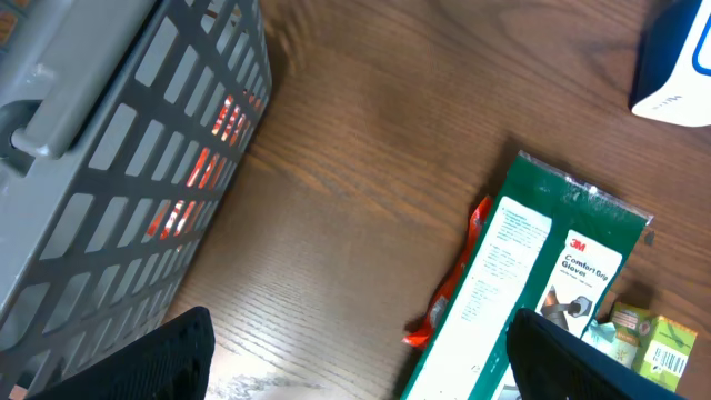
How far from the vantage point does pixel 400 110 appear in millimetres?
379

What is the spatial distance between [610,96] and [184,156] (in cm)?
42.7

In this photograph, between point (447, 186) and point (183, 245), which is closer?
point (183, 245)

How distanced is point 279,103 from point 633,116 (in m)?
0.383

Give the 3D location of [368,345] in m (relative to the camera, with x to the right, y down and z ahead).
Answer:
(0.010, 0.147, 0.364)

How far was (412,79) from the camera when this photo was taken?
381 millimetres

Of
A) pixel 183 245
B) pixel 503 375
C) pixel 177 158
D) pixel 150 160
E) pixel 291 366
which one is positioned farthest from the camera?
pixel 291 366

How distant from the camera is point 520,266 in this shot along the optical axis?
32.5cm

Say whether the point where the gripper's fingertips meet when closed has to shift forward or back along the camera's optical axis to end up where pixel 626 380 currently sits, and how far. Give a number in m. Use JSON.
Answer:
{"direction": "back", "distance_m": 0.036}

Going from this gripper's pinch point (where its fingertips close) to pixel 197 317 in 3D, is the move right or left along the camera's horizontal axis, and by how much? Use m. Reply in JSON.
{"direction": "left", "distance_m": 0.039}

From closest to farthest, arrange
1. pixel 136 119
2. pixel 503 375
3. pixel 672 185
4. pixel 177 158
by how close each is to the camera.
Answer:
pixel 136 119, pixel 177 158, pixel 503 375, pixel 672 185

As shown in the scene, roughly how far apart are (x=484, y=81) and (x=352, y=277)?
0.819 feet

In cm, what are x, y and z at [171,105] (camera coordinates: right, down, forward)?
(-8.4, -4.3, 16.2)

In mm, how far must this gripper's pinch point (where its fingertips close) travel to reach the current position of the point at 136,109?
117

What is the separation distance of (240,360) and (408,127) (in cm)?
29.1

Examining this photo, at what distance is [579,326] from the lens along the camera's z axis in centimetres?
32.8

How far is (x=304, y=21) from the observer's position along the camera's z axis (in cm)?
37.9

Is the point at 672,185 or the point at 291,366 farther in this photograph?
the point at 672,185

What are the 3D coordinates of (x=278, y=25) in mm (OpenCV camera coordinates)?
(-84, -184, 377)

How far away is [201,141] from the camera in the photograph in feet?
0.701

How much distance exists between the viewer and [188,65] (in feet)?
0.528

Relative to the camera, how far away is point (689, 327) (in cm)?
38.0

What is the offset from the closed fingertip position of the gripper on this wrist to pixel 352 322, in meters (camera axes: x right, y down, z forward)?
(-0.005, 0.090, 0.269)

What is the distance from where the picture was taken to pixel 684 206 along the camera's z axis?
38.7cm

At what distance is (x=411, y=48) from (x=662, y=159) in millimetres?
299

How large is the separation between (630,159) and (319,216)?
341 mm
